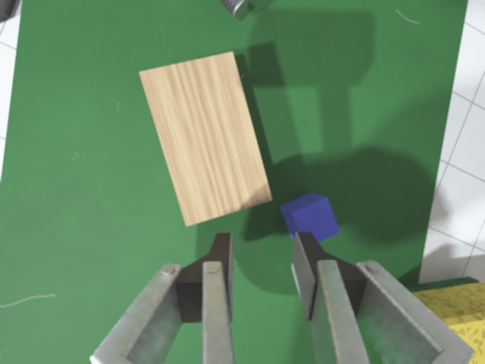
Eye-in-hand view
Q: How far away from the viewer does the block at 206,136 sit?
A: I'd estimate 9.7 centimetres.
Q: closer to camera: the spot at pixel 200,138 or the spot at pixel 292,201?
A: The spot at pixel 200,138 is nearer the lens.
Q: The cube at 310,216 is how far from the camera?
A: 10.7 centimetres.
